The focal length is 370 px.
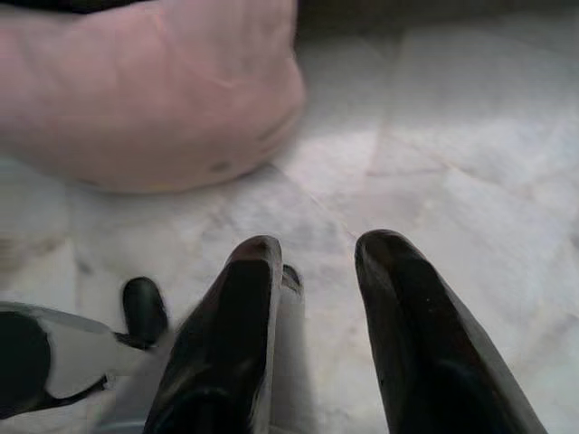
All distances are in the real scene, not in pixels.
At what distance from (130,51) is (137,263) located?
1.304 feet

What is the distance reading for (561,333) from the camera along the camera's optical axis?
63.0cm

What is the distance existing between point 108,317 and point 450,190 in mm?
648

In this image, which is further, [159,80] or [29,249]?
[29,249]

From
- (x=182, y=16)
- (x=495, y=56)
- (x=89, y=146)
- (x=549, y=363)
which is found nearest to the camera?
(x=182, y=16)

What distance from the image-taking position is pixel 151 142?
16.79 inches

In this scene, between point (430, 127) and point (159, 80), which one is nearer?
point (159, 80)

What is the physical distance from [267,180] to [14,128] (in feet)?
1.208

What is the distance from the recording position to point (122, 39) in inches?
14.02

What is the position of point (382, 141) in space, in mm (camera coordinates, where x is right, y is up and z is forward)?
(168, 128, 666)

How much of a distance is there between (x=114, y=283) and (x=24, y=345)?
0.325 metres

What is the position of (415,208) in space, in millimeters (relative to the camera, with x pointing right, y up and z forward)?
(224, 6, 649)

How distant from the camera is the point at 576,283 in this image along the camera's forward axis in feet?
2.097

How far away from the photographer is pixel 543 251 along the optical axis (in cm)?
64.4

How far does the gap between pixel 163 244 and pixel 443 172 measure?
20.42 inches

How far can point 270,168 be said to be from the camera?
0.658 meters

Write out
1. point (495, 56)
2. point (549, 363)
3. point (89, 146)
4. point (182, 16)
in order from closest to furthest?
1. point (182, 16)
2. point (89, 146)
3. point (549, 363)
4. point (495, 56)

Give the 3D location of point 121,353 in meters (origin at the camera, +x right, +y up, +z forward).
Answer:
(-0.206, -0.174, 0.445)

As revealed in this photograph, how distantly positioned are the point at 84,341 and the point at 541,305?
0.703 meters

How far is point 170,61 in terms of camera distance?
1.186 feet

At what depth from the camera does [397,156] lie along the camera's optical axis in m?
0.661

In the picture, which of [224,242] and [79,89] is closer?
[79,89]

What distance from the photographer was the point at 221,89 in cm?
39.5
